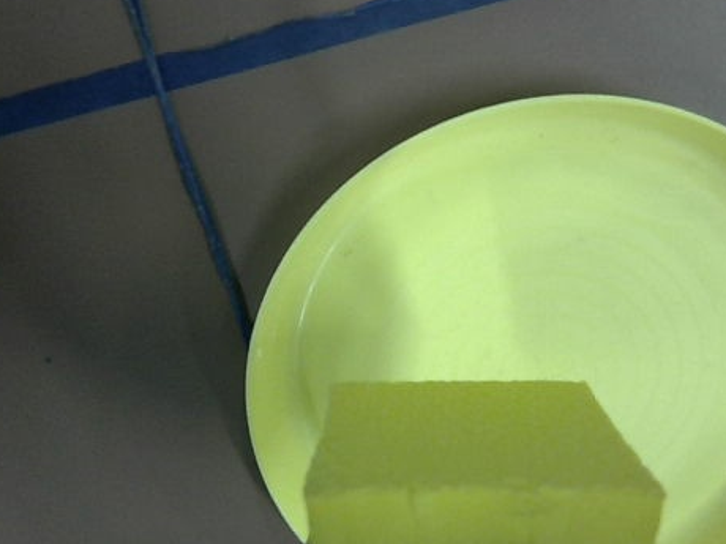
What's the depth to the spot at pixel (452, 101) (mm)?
around 215mm
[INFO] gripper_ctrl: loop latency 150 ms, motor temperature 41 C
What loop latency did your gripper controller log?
150 ms
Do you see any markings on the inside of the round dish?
Yes, there are faint curved, concentric rings on its inner surface.
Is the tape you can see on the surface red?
No, the tape is blue.
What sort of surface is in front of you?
A plain grey-brown flat surface
